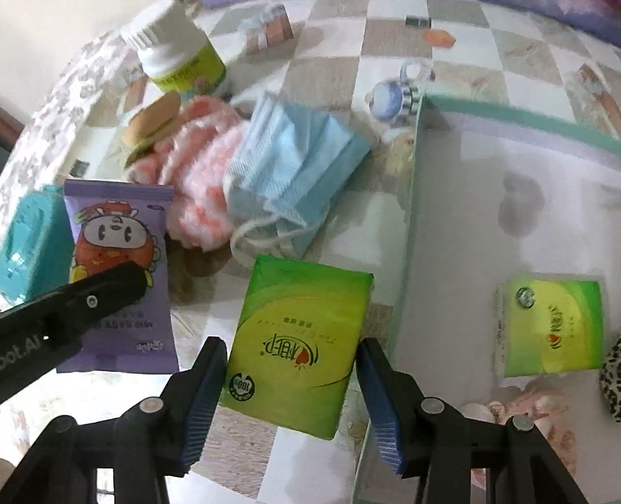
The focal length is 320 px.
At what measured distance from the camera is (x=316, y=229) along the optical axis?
0.588 ft

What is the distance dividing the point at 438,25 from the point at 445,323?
264 mm

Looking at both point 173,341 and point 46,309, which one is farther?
point 173,341

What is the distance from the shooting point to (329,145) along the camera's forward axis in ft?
0.589

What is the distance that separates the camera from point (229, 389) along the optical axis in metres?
0.103

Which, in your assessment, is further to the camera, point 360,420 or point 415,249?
point 415,249

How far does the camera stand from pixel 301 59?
0.805ft

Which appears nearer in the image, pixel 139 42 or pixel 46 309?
pixel 46 309

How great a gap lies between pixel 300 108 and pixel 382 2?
20.2 centimetres

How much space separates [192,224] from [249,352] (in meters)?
0.106

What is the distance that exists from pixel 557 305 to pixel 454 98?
0.130 metres

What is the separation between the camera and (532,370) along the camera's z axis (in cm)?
11.7

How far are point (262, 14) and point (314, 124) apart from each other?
0.229 metres

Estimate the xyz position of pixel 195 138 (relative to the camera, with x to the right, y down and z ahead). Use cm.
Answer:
(-7.2, -7.3, 18.6)

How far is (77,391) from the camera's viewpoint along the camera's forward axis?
0.193 metres

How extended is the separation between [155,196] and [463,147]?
0.181 m

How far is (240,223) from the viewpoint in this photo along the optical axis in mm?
174

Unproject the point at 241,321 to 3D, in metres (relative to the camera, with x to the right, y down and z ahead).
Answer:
(-0.025, 0.025, 0.110)

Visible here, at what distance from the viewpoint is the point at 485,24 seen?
0.217m

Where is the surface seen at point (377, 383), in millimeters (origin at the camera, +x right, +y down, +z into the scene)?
(20, 39, 89)

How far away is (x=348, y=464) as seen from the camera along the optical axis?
143 millimetres

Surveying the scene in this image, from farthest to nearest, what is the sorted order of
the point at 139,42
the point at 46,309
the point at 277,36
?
the point at 277,36
the point at 139,42
the point at 46,309

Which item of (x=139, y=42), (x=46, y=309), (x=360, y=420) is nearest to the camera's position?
(x=46, y=309)
